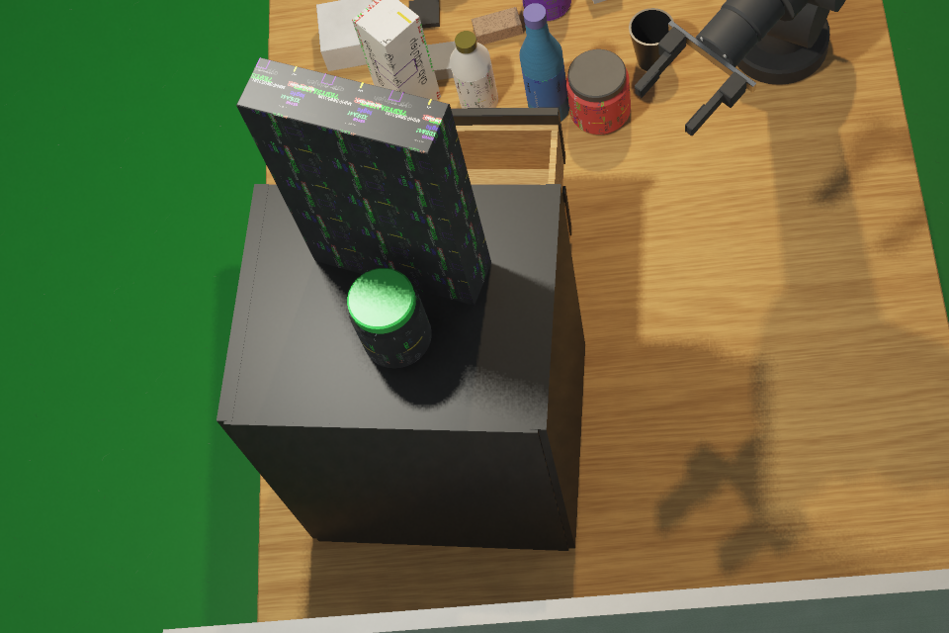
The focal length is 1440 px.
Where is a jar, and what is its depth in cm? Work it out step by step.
Pixel: (598, 91)
Endpoints: (595, 49), (601, 133)
Span in pixels = √((601 - 595)² + (133 - 49)²) = 84 px
Actual span ≈ 12.0 cm
Depth = focal length × actual span / span in pixels = 1440 × 12.0 / 84 = 205.7 cm
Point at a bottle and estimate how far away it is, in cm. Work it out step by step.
Pixel: (473, 72)
Endpoints: (452, 75), (491, 66)
Span in pixels = √((491 - 452)² + (75 - 66)²) = 40 px
Actual span ≈ 5.6 cm
Depth = focal length × actual span / span in pixels = 1440 × 5.6 / 40 = 201.6 cm
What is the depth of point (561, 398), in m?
1.616
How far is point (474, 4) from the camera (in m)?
2.218
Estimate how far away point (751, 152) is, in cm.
204.5
